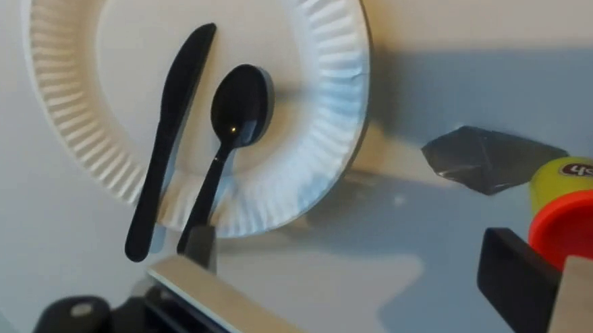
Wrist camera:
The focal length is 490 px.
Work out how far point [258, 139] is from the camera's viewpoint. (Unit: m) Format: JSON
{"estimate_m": 0.313}
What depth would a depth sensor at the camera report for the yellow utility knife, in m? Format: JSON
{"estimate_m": null}
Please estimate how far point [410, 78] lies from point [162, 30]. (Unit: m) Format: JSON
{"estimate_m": 0.150}
